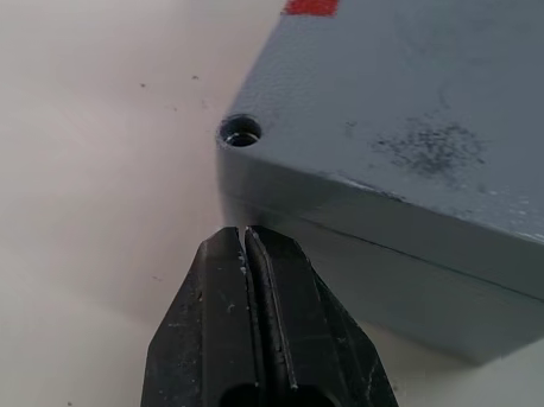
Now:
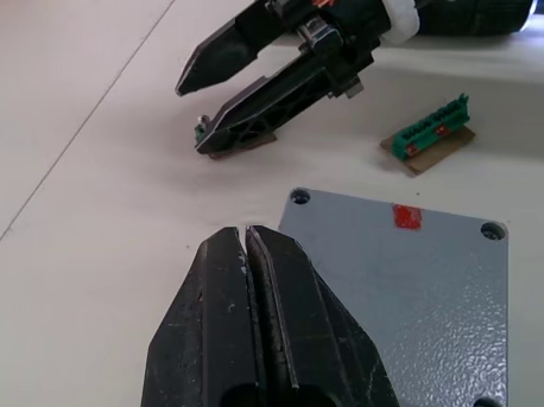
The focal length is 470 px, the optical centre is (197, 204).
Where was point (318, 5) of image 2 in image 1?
out of view
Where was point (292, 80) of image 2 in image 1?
out of view
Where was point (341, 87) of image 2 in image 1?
out of view
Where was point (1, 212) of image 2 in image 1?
out of view
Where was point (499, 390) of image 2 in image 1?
out of view
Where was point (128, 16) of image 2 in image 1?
out of view
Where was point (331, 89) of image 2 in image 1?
out of view
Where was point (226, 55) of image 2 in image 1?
out of view
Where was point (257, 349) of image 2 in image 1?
on the gripper
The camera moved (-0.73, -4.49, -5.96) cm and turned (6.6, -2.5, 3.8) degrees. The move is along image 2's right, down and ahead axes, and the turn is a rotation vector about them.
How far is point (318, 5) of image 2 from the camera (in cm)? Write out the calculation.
Same point in image 1: out of view, so can't triangulate
Depth ≈ 21.3 cm
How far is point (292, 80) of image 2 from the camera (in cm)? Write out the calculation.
Same point in image 1: out of view, so can't triangulate
Depth ≈ 22.9 cm
